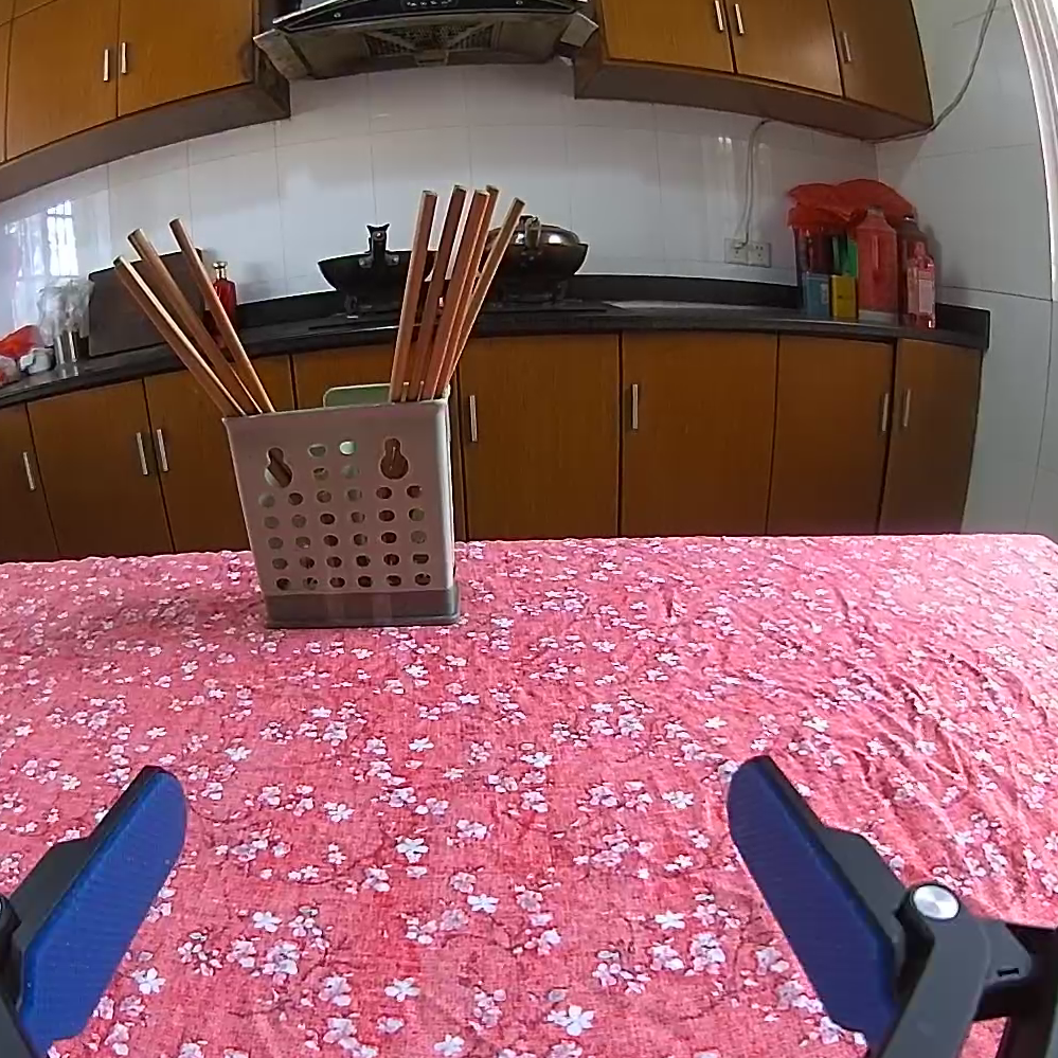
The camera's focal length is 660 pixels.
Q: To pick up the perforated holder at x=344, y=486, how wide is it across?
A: About 128 mm
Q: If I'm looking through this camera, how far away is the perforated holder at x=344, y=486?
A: About 375 mm
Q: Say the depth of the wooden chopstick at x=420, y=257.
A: About 290 mm
